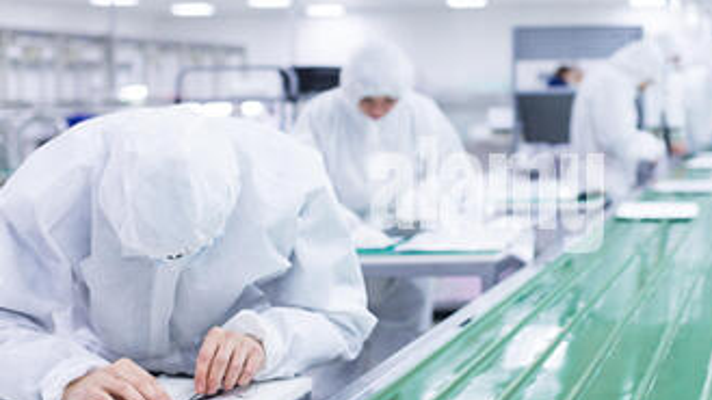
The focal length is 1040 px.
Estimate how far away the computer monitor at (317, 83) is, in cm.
574.2
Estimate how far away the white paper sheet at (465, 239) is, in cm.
315.8
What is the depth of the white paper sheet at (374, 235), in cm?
320.9
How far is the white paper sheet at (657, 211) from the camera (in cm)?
373.0
